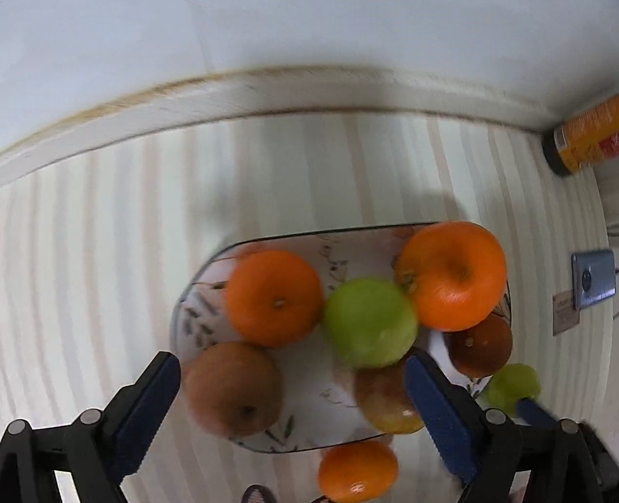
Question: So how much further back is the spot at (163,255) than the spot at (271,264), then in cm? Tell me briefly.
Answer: About 4.1 cm further away.

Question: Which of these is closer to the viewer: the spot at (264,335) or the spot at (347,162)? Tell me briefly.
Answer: That would be the spot at (264,335).

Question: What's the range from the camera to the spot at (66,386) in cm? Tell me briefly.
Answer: It's about 18.9 cm away.

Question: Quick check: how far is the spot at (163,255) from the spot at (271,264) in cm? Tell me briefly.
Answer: Estimated: 10.2 cm.

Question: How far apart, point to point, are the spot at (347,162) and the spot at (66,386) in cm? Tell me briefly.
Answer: They're about 33.3 cm apart.

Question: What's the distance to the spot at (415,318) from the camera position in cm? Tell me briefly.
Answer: 16.5 cm from the camera.

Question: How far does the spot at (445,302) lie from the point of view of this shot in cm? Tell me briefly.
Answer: It's roughly 16.7 cm from the lens.

